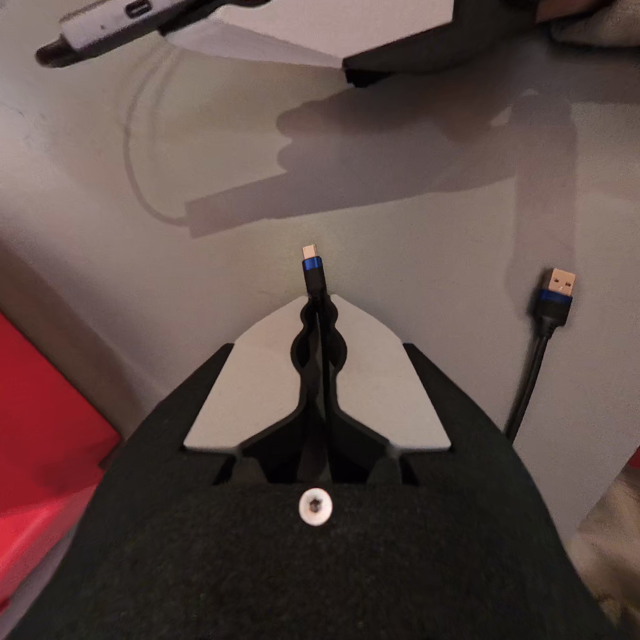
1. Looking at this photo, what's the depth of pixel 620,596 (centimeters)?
approximately 15.2cm
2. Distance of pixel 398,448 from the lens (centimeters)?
approximately 6.2cm
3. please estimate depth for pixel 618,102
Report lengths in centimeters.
approximately 15.5cm
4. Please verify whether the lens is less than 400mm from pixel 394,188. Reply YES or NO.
YES
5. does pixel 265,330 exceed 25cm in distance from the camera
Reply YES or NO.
NO
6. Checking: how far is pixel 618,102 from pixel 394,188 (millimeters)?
approximately 139mm
